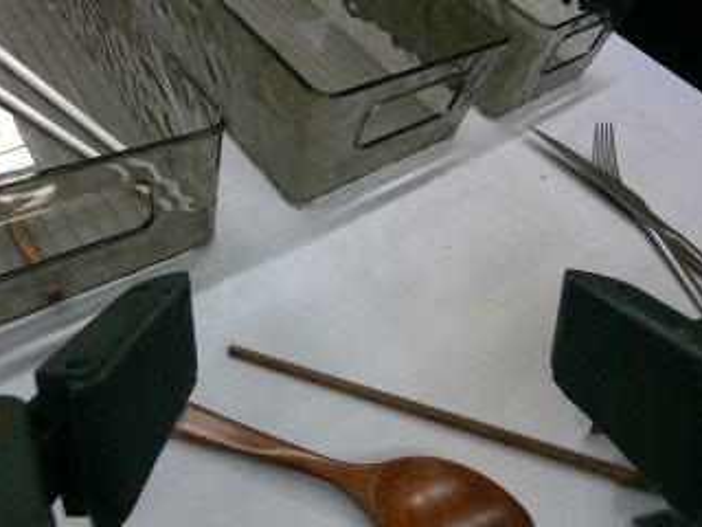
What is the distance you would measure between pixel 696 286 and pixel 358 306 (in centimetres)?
23.3

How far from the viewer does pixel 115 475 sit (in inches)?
2.57

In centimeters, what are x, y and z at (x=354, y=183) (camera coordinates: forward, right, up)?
(29.4, 0.2, 4.9)

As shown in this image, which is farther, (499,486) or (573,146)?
(573,146)

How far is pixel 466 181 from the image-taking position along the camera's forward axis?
1.057 ft

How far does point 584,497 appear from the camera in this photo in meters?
0.217

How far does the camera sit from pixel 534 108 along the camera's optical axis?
15.56 inches

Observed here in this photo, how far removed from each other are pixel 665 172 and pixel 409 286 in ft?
0.890

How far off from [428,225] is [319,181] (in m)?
0.073

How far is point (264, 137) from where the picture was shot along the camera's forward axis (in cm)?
25.8

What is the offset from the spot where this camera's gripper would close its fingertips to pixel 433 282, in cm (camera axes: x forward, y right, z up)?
(15.3, 3.9, -0.3)

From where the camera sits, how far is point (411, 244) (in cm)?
27.8

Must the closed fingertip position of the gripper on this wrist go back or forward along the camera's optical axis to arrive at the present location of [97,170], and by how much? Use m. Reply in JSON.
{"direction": "forward", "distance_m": 0.047}

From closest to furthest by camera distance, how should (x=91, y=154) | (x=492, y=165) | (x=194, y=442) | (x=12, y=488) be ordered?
(x=12, y=488)
(x=194, y=442)
(x=91, y=154)
(x=492, y=165)

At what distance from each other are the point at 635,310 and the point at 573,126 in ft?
1.198

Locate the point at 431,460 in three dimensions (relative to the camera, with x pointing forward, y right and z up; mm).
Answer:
(197, 33, -81)

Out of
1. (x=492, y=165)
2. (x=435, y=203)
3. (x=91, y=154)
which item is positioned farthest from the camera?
(x=492, y=165)

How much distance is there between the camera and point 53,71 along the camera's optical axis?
0.924ft

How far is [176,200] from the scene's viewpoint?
20.0 centimetres

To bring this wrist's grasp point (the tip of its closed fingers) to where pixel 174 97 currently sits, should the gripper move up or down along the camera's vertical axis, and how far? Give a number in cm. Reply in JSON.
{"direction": "up", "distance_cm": 8.4}

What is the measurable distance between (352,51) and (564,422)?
0.981 ft

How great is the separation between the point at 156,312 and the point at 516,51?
13.01 inches

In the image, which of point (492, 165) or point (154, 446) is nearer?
point (154, 446)

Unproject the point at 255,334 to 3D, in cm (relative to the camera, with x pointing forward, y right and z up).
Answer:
(22.1, -4.5, -3.3)

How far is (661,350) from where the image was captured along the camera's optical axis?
7.3 cm

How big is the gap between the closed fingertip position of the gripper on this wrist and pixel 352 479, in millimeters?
105

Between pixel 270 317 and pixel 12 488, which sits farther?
pixel 270 317
